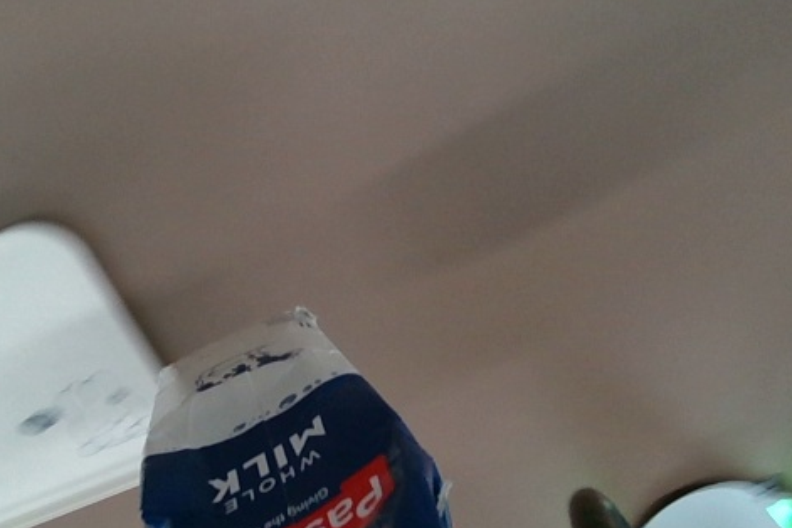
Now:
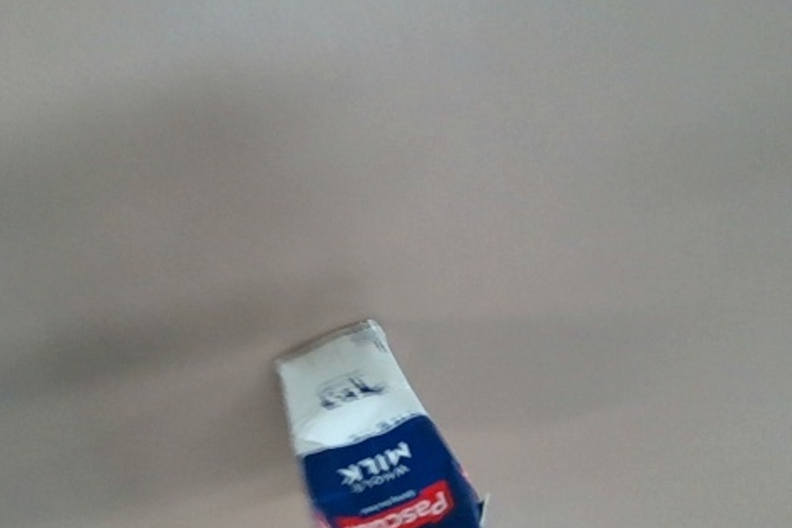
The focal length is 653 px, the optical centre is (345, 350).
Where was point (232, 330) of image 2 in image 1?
[650, 74]
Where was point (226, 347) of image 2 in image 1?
[641, 95]
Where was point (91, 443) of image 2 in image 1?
[501, 226]
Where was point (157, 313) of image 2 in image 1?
[580, 66]
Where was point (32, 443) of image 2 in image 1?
[446, 235]
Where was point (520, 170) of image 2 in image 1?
out of view
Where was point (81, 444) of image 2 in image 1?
[491, 229]
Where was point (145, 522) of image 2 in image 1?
[541, 307]
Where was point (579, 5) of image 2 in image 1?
out of view
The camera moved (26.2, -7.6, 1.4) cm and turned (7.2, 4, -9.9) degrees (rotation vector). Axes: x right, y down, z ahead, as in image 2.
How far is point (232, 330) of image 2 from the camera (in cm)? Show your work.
In image 1: (650, 74)
Lens distortion: small
Corrected for the turn = (650, 74) rotated by (-7.2, -4, 9.9) degrees = (619, 221)
Parallax in x = 619 - 232 = 387 px
Pixels from centre = 619 - 345 = 274 px
Depth = (focal length * move right - pixels from centre * move ahead) / parallax = (653 * 26.2 - 274 * 1.4) / 387 = (17108.6 - 383.6) / 387 = 16725 / 387 = 43.2 cm
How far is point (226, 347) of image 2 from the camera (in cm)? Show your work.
In image 1: (641, 95)
Lens distortion: small
Corrected for the turn = (641, 95) rotated by (-7.2, -4, 9.9) degrees = (608, 238)
Parallax in x = 608 - 226 = 382 px
Pixels from centre = 608 - 345 = 263 px
Depth = (focal length * move right - pixels from centre * move ahead) / parallax = (653 * 26.2 - 263 * 1.4) / 382 = (17108.6 - 368.2) / 382 = 16740.4 / 382 = 43.8 cm
